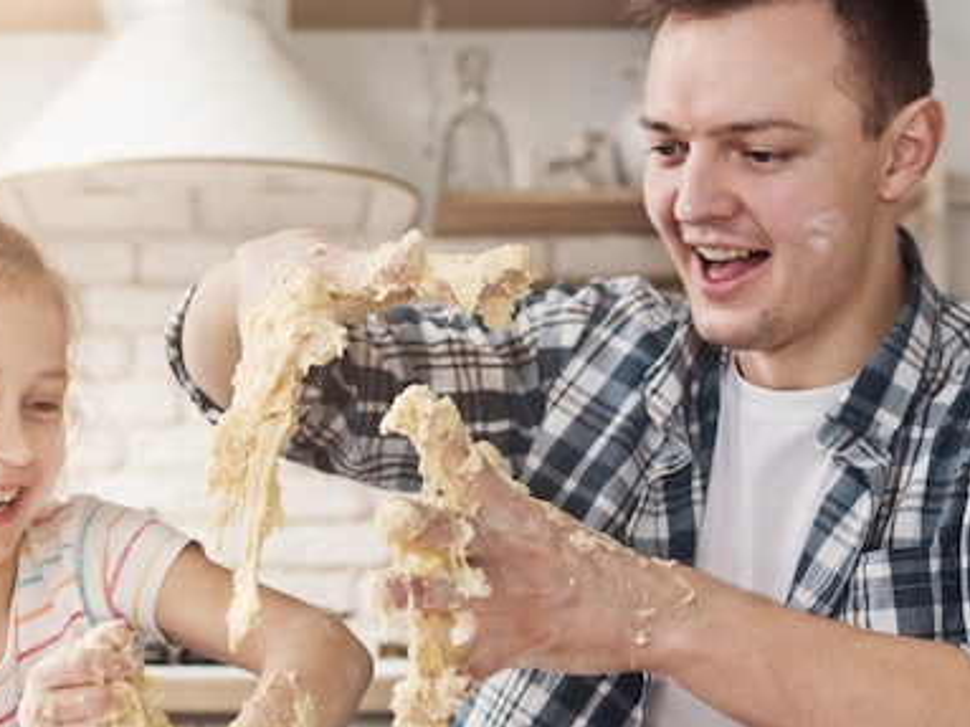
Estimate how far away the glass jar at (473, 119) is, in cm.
351.4
